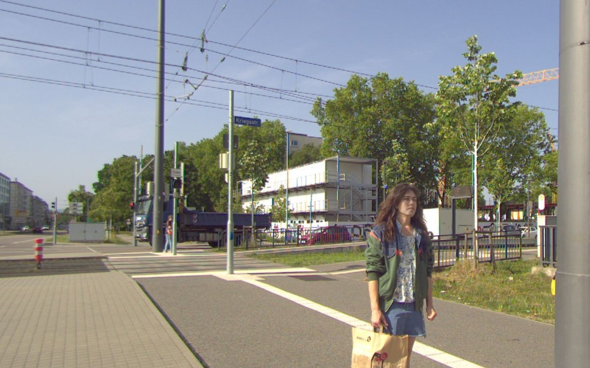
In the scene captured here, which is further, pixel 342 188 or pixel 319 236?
pixel 342 188

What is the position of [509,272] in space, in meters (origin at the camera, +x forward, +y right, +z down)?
(11.58, 5.63, 2.24)

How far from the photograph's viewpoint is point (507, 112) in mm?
10996

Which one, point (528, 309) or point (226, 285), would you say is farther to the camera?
point (226, 285)

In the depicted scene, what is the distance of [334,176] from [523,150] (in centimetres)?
2591

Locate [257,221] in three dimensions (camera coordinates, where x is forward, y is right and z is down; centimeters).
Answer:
(3341, -252, 260)

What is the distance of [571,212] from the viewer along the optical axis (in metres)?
3.15

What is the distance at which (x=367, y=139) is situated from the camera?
200ft

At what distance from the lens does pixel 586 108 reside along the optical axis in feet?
10.4

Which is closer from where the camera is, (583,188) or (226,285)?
(583,188)

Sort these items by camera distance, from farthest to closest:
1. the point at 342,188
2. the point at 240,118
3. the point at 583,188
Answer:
1. the point at 342,188
2. the point at 240,118
3. the point at 583,188

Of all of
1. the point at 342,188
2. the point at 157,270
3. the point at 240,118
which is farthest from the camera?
the point at 342,188

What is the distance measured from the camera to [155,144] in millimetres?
23679

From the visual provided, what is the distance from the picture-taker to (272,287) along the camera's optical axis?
31.6 feet

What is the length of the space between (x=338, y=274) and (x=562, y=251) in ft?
30.4

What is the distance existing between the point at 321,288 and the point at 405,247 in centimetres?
661

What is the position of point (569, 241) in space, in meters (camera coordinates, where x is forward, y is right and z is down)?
(3.17, 2.00, 0.40)

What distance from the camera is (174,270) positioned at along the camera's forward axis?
44.0ft

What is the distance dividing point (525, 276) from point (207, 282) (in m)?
7.47

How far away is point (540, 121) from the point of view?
59.0m

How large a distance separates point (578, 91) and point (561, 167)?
544 mm

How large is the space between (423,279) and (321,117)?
67.4 meters

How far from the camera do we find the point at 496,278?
10348mm
